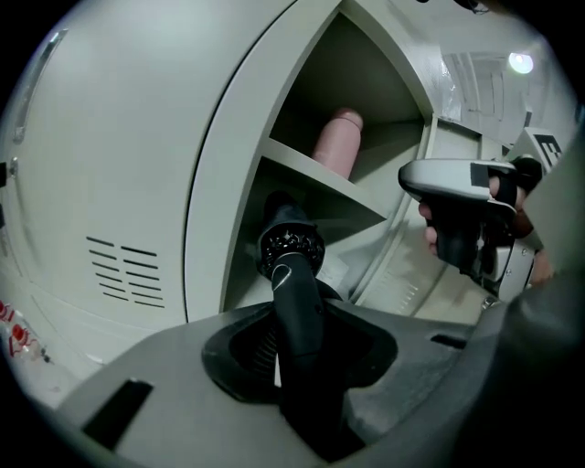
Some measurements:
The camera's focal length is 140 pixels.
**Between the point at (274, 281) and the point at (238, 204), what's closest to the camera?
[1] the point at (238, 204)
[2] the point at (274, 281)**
[1]

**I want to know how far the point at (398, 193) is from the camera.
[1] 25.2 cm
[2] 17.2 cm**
[1]

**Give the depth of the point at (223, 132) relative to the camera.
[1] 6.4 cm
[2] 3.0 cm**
[1]

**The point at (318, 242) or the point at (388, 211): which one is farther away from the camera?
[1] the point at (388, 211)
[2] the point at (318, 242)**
[1]

